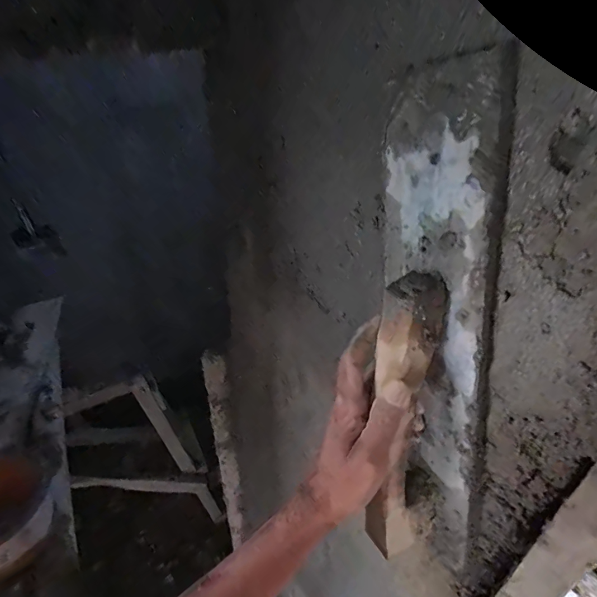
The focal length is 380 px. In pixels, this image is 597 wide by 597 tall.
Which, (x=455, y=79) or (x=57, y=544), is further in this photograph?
(x=57, y=544)

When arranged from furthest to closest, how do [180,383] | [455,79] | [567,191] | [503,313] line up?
1. [180,383]
2. [503,313]
3. [455,79]
4. [567,191]

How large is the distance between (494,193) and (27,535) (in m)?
1.075

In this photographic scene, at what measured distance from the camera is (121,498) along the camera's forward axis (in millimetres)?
1674

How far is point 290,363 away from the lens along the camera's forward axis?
3.498 feet

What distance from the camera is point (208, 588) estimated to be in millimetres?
305

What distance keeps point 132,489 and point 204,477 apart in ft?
1.026

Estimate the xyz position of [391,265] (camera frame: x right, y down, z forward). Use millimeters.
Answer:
(76, -27, 315)

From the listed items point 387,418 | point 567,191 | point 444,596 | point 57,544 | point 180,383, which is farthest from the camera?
point 180,383

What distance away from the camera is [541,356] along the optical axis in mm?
231

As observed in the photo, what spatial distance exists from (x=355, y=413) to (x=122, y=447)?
1708mm

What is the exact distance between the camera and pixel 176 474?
5.780ft

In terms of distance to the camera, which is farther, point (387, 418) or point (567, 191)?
point (387, 418)

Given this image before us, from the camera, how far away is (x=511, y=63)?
0.196 meters

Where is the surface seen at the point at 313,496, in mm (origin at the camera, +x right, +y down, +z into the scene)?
(12, 158, 305)

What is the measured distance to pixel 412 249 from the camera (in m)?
0.289

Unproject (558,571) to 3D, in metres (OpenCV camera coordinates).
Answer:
(0.169, 0.177, 0.249)

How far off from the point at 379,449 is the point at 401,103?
0.789 feet

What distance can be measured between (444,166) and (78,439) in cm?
182.0

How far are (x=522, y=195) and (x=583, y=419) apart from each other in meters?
0.133

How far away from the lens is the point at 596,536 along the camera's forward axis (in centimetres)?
22.1

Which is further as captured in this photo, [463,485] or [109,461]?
[109,461]

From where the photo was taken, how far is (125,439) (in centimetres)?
168.6
